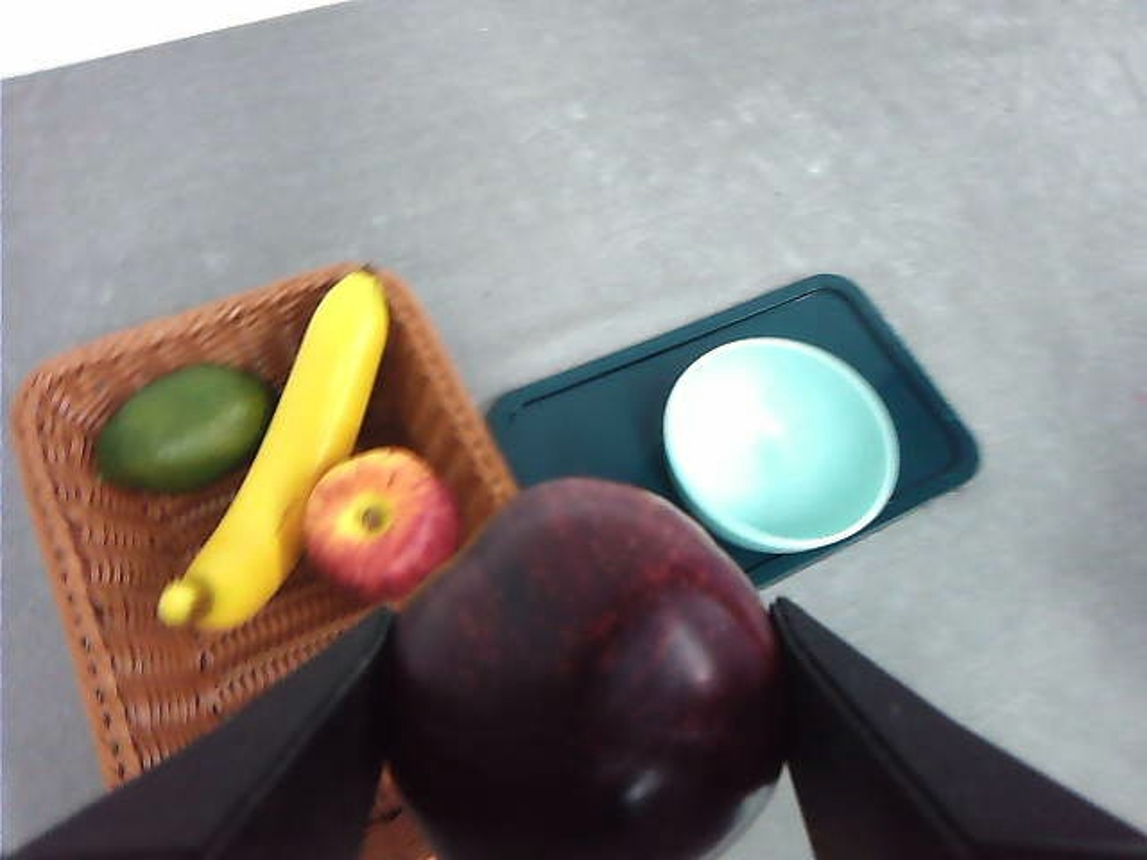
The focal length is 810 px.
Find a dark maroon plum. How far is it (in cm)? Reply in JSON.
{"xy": [586, 690], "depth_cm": 9.5}
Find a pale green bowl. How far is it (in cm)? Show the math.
Location: (782, 448)
Edges: (670, 471), (889, 416)
Span in pixels = √((889 - 670)² + (471 - 416)²) = 226 px
Physical span ≈ 12.2 cm
Distance from the camera = focal length · physical span / span in pixels = 810 · 12.2 / 226 = 43.7 cm
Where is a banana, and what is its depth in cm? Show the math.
Location: (253, 550)
Edges: (202, 627), (383, 292)
Span in pixels = √((383 - 202)² + (627 - 292)²) = 381 px
Physical span ≈ 18.1 cm
Distance from the camera = focal length · physical span / span in pixels = 810 · 18.1 / 381 = 38.5 cm
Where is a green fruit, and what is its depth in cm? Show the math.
Location: (192, 425)
Edges: (158, 378), (211, 482)
Span in pixels = √((211 - 158)² + (482 - 378)²) = 117 px
Physical span ≈ 5.5 cm
Distance from the camera = focal length · physical span / span in pixels = 810 · 5.5 / 117 = 38.1 cm
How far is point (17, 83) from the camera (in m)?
0.55
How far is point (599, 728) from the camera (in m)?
0.09
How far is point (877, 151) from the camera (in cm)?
61.2
